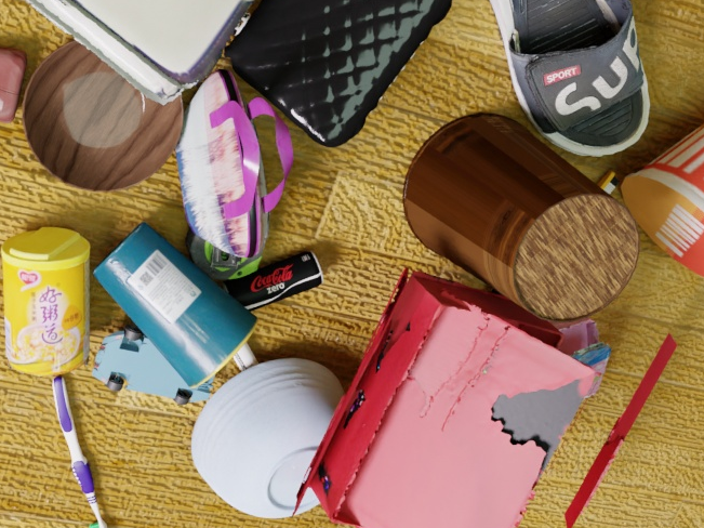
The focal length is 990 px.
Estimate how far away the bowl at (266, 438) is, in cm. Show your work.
Edges: (267, 360), (267, 519)
Real span ≈ 13.7 cm
Span in the image = 519 - 360 = 159 px
Distance from the camera = focal length × real span / span in the image = 990 × 13.7 / 159 = 85.3 cm
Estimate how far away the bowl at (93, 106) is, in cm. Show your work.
Edges: (28, 82), (171, 155)
Real span ≈ 12.1 cm
Span in the image = √((171 - 28)² + (155 - 82)²) = 161 px
Distance from the camera = focal length × real span / span in the image = 990 × 12.1 / 161 = 74.4 cm
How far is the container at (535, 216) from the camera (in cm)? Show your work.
Edges: (418, 151), (625, 288)
Real span ≈ 19.6 cm
Span in the image = √((625 - 418)² + (288 - 151)²) = 248 px
Distance from the camera = focal length × real span / span in the image = 990 × 19.6 / 248 = 78.2 cm
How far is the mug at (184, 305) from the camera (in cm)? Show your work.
Edges: (116, 246), (230, 359)
Real span ≈ 12.7 cm
Span in the image = √((230 - 116)² + (359 - 246)²) = 161 px
Distance from the camera = focal length × real span / span in the image = 990 × 12.7 / 161 = 78.1 cm
